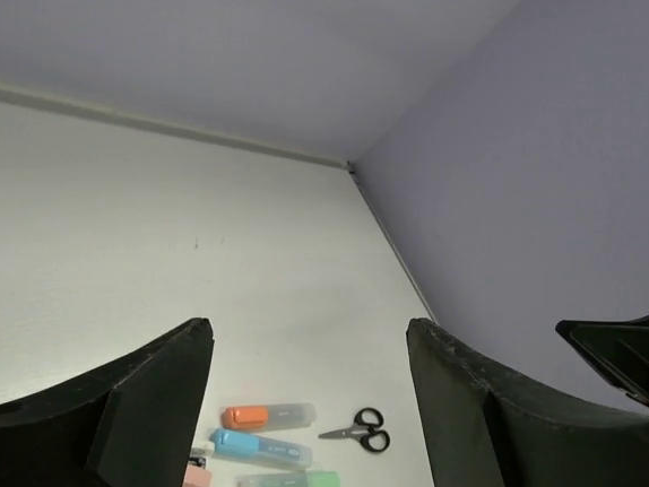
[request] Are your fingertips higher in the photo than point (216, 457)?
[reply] Yes.
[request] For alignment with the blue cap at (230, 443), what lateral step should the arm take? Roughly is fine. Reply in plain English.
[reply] My estimate is 86 millimeters left.
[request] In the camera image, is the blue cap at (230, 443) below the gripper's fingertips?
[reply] Yes.
